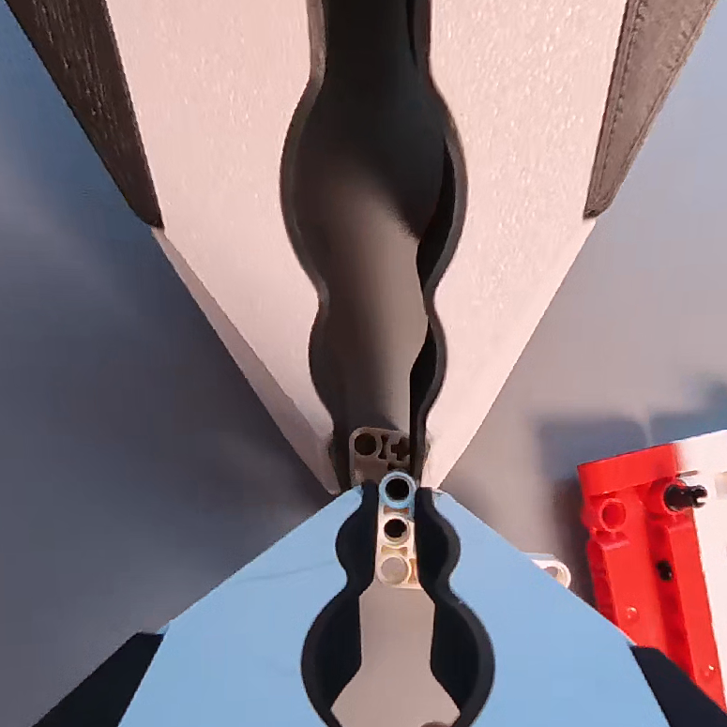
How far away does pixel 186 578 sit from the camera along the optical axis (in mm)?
164

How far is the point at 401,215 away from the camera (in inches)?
7.06

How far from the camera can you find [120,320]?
0.568 ft

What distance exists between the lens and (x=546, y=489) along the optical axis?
17.1cm

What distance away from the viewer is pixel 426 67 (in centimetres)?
11.3

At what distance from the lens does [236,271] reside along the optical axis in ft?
0.415

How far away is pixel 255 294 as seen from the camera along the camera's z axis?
128mm
